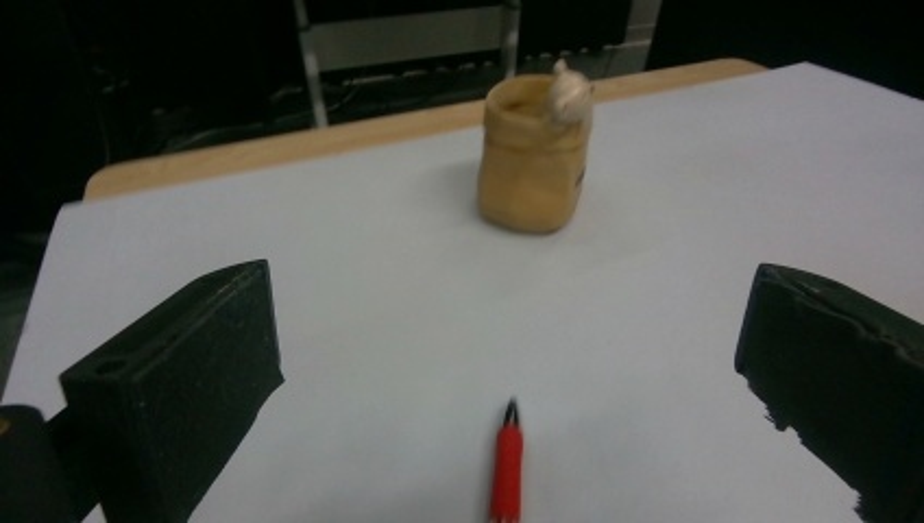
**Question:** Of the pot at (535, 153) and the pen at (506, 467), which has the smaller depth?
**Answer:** The pen is nearer the lens.

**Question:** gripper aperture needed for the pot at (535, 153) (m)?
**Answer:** Probably around 0.06 meters.

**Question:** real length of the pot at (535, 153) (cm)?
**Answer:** It comes to about 11 centimeters.

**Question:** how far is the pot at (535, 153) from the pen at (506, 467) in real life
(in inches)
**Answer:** 7 inches or so.

